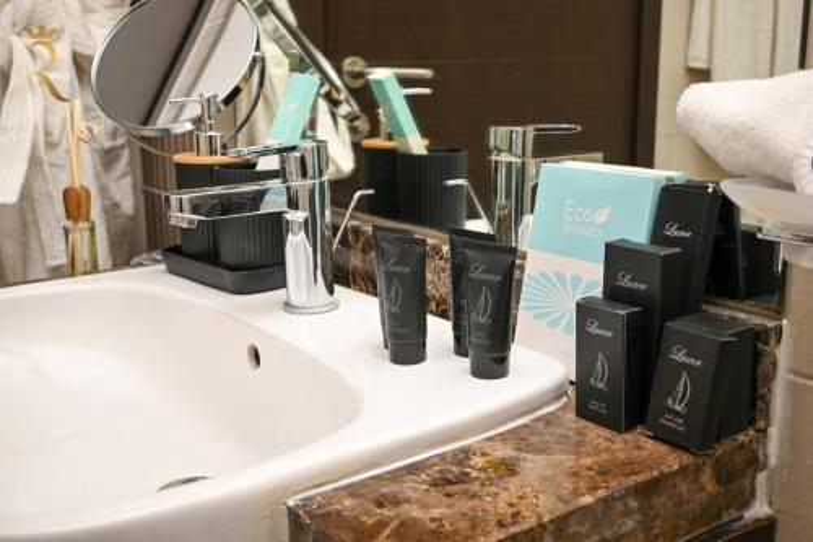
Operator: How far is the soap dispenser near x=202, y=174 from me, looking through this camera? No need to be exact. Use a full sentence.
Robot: The camera depth at the soap dispenser near x=202, y=174 is 141cm.
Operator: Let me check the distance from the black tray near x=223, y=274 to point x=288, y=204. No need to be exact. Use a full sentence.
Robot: Measured in 3D, the distance from the black tray near x=223, y=274 to point x=288, y=204 is 14cm.
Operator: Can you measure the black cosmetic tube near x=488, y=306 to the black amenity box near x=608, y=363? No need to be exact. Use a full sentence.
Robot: The direct distance between the black cosmetic tube near x=488, y=306 and the black amenity box near x=608, y=363 works out to 11cm.
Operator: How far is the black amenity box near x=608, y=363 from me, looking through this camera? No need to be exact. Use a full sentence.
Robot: The black amenity box near x=608, y=363 sits 105cm from the camera.
